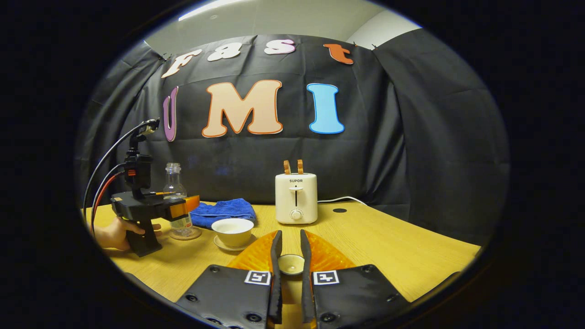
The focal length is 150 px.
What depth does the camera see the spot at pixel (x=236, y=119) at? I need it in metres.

Estimated at 0.578 meters.

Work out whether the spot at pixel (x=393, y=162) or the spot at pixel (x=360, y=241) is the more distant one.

I'd go with the spot at pixel (x=393, y=162).

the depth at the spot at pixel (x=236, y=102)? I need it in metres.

Estimated at 0.572 meters.

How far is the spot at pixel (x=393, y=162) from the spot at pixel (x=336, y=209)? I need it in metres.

The distance is about 0.402 meters.

